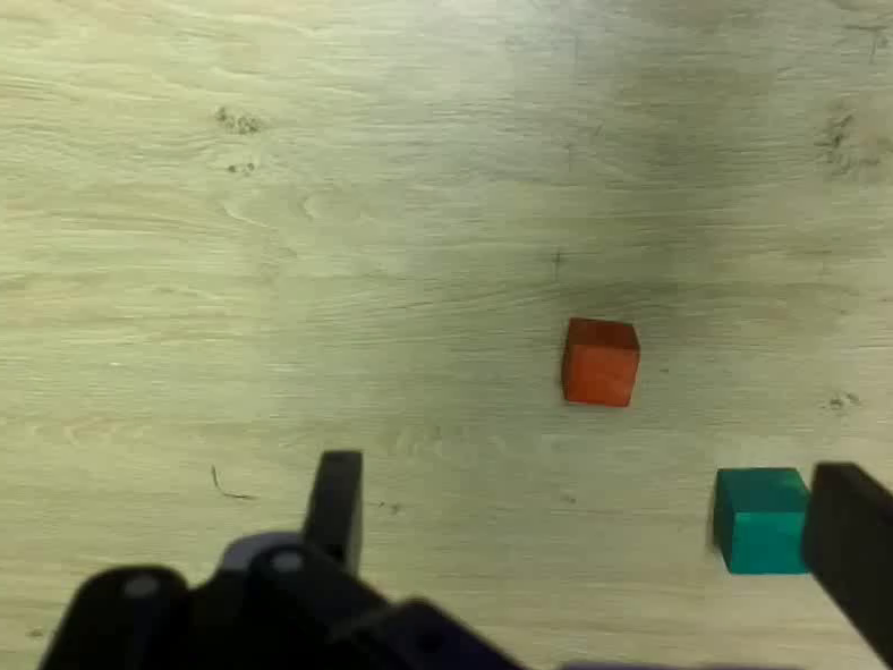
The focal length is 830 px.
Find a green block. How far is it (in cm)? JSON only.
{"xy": [760, 494], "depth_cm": 53.4}
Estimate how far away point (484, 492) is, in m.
0.578
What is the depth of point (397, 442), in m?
0.564
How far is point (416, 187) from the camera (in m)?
0.481
